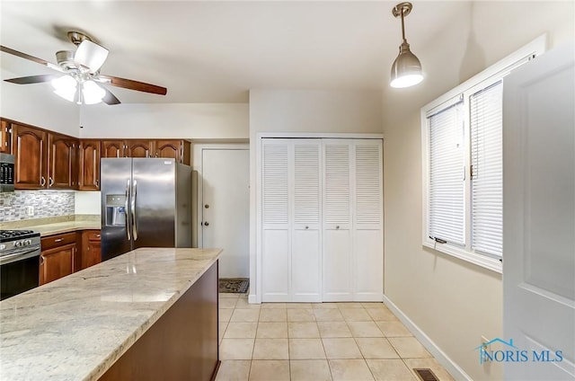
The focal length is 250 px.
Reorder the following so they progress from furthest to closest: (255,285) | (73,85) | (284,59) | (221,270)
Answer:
(221,270) > (255,285) > (284,59) > (73,85)

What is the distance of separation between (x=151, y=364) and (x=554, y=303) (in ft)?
5.00

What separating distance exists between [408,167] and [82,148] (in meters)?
4.38

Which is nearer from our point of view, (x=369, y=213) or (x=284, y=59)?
(x=284, y=59)

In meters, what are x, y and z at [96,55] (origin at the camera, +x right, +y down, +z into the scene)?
(-1.41, -1.00, 1.87)

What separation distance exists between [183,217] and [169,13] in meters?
2.46

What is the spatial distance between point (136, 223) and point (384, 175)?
3184 millimetres

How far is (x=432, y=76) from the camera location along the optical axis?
2.15 metres

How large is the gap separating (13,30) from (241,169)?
8.80 feet

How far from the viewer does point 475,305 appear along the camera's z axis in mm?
1675

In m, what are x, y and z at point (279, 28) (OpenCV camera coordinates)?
(-0.06, -1.28, 2.01)

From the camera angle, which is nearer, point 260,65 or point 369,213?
point 260,65

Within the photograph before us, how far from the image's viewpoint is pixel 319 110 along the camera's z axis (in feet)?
10.8

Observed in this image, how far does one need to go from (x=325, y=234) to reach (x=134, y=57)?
2.80 metres

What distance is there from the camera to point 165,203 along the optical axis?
3.23 metres

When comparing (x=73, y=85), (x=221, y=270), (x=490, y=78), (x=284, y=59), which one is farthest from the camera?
(x=221, y=270)

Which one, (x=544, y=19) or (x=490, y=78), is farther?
(x=490, y=78)

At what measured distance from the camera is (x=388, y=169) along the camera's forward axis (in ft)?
10.1

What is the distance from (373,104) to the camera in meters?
3.29

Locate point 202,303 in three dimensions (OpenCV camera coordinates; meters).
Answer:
(-0.55, 0.73, 1.65)

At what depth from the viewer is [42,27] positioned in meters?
1.99

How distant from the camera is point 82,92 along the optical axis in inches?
83.4

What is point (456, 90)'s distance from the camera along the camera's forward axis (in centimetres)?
183
